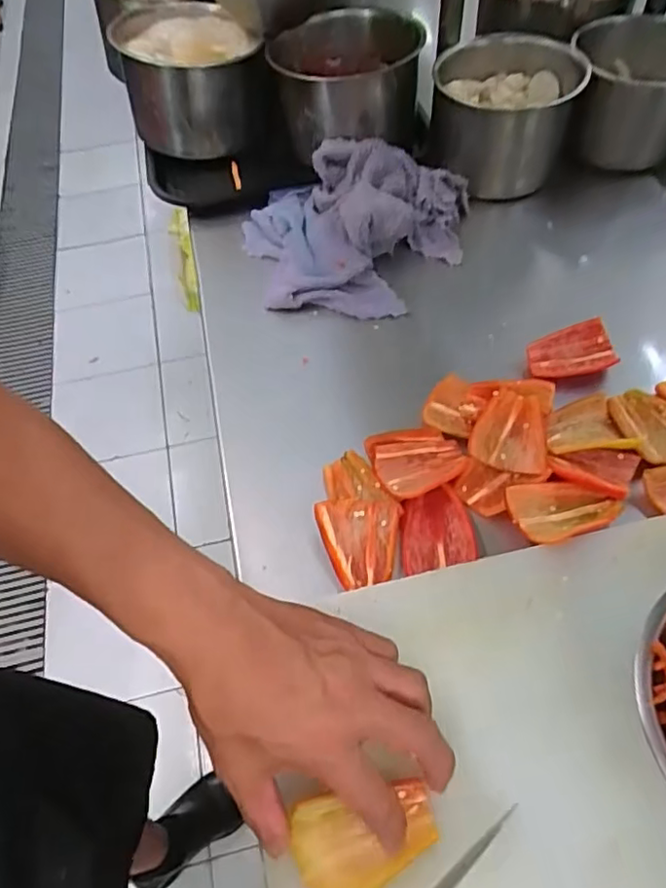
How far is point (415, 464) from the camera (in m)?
0.463
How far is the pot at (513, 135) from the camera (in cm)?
65.9
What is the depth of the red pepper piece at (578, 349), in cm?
52.8
